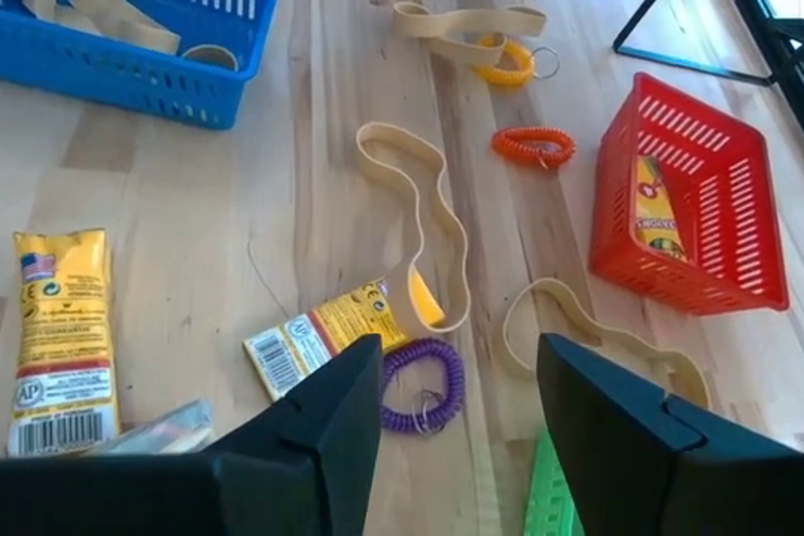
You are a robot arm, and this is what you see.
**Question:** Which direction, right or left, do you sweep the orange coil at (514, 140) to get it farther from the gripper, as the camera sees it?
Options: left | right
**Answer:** right

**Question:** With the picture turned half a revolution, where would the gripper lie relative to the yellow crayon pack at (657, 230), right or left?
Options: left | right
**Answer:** right

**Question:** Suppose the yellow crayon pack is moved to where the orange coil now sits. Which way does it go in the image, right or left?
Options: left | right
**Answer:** left

